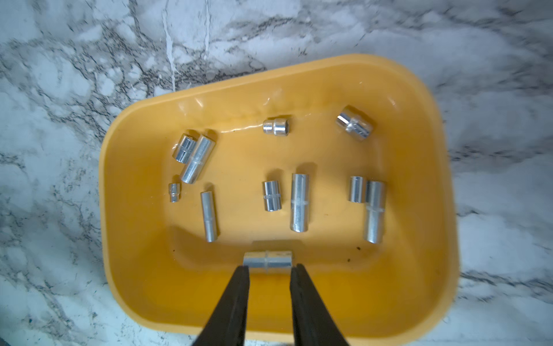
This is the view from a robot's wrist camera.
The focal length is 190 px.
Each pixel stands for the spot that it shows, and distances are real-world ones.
From pixel (321,152) to pixel (293,14) it is 13.3 centimetres.
Measured in 3D, the distance from pixel (126,221) to pixel (324,127) is 19.5 centimetres.
The picture puts pixel (293,14) at a depth of 19.4 centimetres.
